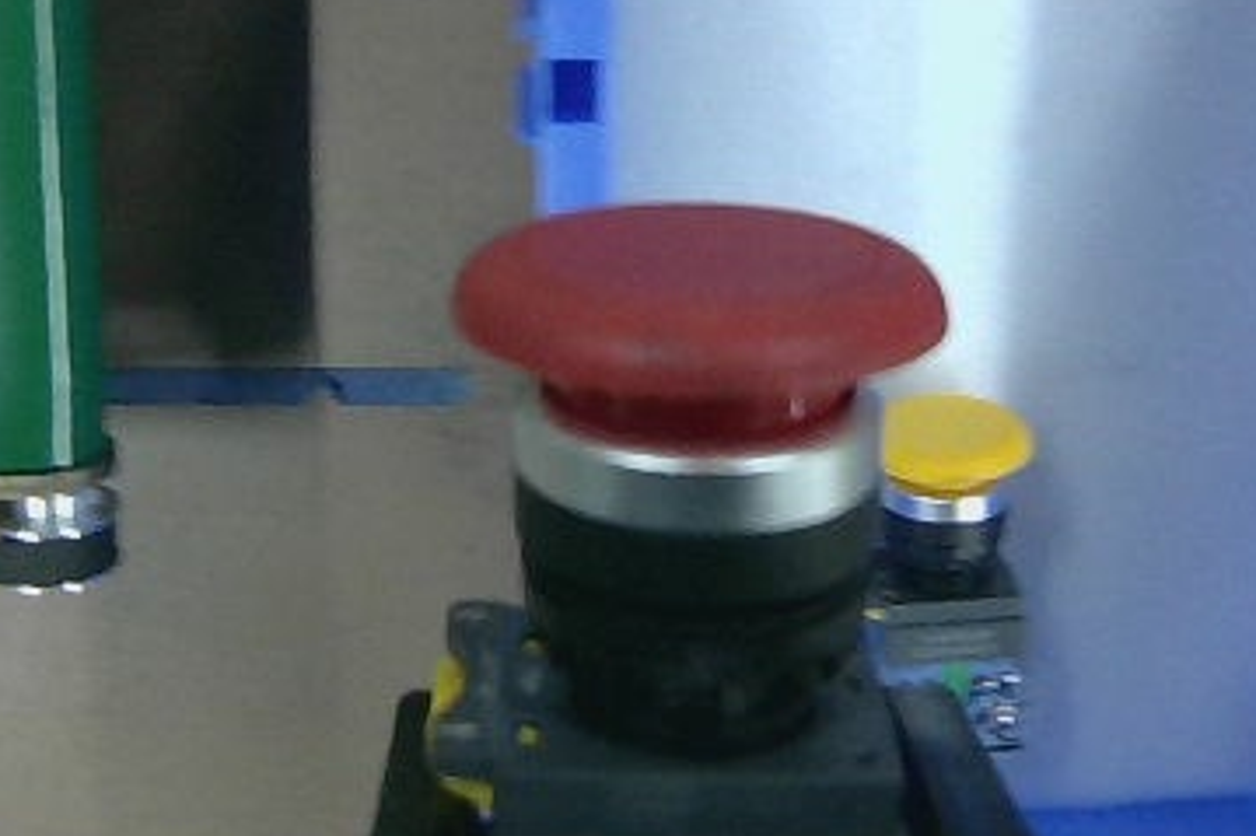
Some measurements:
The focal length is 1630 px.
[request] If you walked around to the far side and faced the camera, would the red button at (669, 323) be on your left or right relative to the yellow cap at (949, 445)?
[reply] Right
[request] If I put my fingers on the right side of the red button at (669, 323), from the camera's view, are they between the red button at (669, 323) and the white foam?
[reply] Yes
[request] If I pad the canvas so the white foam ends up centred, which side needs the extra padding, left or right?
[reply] Right
